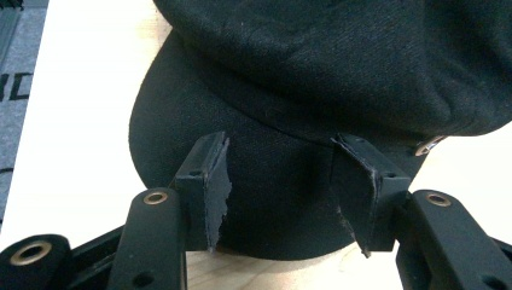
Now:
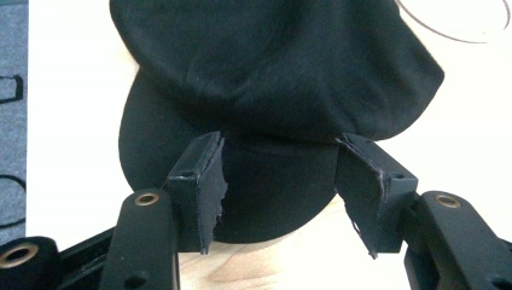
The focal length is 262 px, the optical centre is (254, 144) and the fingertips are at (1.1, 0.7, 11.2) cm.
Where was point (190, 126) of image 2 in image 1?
[219, 100]
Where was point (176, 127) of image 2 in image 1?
[203, 102]
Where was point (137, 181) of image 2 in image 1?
[152, 173]
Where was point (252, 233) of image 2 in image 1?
[275, 248]
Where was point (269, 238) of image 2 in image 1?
[294, 258]
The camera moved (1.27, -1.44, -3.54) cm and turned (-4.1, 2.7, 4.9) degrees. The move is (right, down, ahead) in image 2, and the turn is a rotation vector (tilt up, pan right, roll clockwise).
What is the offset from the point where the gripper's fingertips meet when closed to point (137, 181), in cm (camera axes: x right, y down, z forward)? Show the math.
In image 1: (152, 173)
Lens distortion: small
Corrected for the turn = (152, 173) rotated by (4.1, -2.7, -4.9) degrees = (140, 164)
Shift in y = 164 - 181 = -17 px
Pixels from centre = 164 - 144 = 20 px
Depth = (focal length * move down - pixels from centre * move ahead) / shift = (262 * (-1.44) - 20 * (-3.54)) / (-17) = (-377.28 - (-70.8)) / (-17) = -306.48 / (-17) = 18.0 cm
Right of the camera = (x - centre x) * depth / focal length = (137 - 254) * 18.0 / 262 = -8.0 cm
Down from the camera = (y - centre y) * depth / focal length = (181 - 144) * 18.0 / 262 = 2.5 cm
Offset = (right, down, depth) - fingertips = (-8.0, 2.5, 18.0) - (1.1, 0.7, 11.2) = (-9.1, 1.8, 6.8) cm
Between the fingers? no
